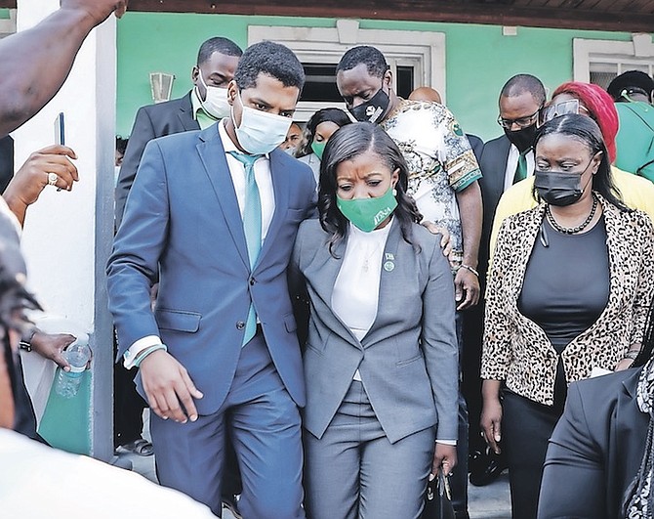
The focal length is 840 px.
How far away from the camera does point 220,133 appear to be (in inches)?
120

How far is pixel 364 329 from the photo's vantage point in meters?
3.05

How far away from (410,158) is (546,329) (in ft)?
3.62

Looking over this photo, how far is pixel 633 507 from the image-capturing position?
221 centimetres

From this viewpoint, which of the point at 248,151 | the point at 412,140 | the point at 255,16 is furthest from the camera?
the point at 255,16

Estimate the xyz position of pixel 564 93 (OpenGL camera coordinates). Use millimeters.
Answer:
(1201, 839, -4254)

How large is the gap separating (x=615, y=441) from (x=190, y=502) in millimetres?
1700

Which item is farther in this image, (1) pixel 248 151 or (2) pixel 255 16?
(2) pixel 255 16

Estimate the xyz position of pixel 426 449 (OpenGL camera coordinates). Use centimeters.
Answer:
(36, -69, -305)

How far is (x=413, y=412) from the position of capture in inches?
119

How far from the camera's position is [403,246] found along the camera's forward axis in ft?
10.3

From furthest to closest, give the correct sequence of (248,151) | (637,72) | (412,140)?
(637,72) → (412,140) → (248,151)

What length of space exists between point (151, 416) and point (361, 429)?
742 millimetres

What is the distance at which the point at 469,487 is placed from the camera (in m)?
4.75

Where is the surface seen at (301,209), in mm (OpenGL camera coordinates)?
(-98, 188, -3178)

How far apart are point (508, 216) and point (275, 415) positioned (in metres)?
1.38

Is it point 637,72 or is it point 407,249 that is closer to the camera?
point 407,249

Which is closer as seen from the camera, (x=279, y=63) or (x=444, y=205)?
(x=279, y=63)

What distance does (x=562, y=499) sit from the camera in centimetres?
235

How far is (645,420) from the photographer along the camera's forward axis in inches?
90.0

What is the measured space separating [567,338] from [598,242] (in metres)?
0.40

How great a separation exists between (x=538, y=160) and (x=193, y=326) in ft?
5.13

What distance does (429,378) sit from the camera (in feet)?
10.3
